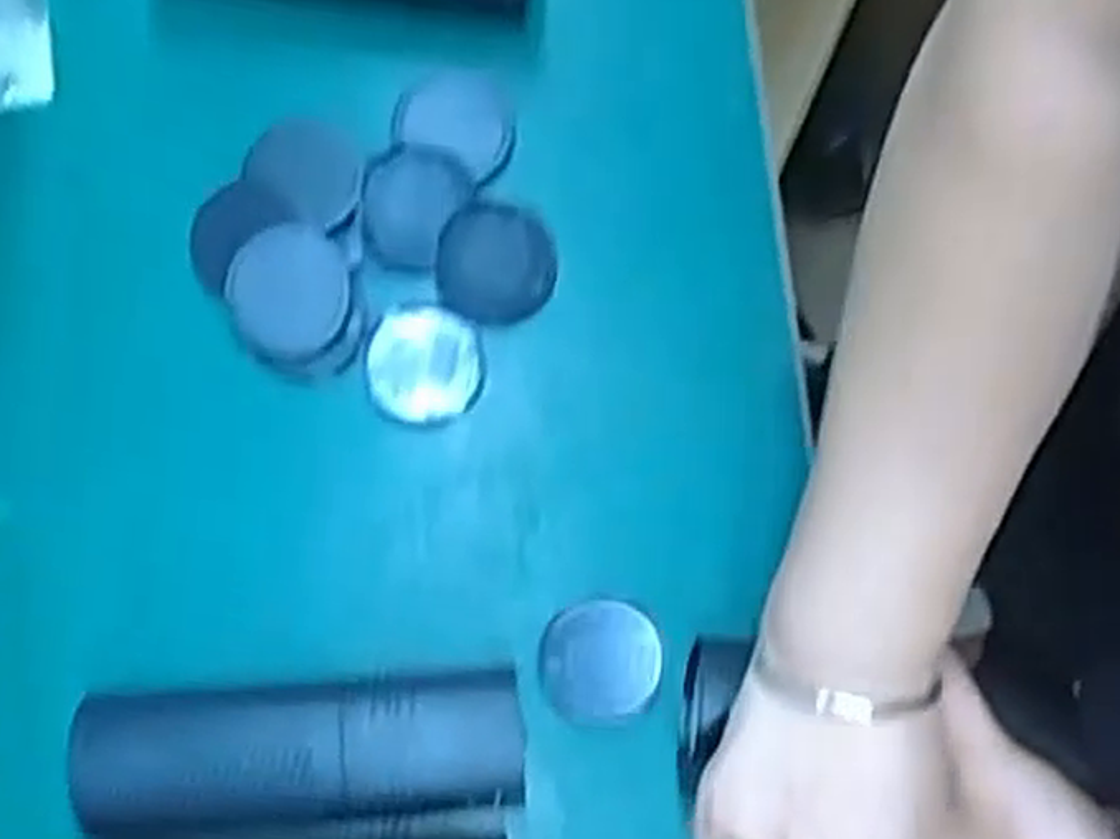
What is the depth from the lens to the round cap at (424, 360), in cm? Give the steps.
Edges: (424, 305), (424, 430)
True size across the line of sight ≈ 5.2 cm
Size in pixels = 430 - 305 = 125 px
Focal length ≈ 1300 px
Depth = focal length × true size / size in pixels = 1300 × 5.2 / 125 = 54.1 cm
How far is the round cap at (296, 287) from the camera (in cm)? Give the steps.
Edges: (288, 221), (288, 371)
True size across the line of sight ≈ 6.2 cm
Size in pixels = 371 - 221 = 150 px
Depth = focal length × true size / size in pixels = 1300 × 6.2 / 150 = 53.7 cm
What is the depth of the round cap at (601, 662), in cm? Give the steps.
Edges: (601, 598), (601, 727)
True size across the line of sight ≈ 5.2 cm
Size in pixels = 727 - 598 = 129 px
Depth = focal length × true size / size in pixels = 1300 × 5.2 / 129 = 52.4 cm
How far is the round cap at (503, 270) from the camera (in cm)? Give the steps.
Edges: (495, 199), (495, 328)
True size across the line of sight ≈ 5.4 cm
Size in pixels = 328 - 199 = 129 px
Depth = focal length × true size / size in pixels = 1300 × 5.4 / 129 = 54.4 cm
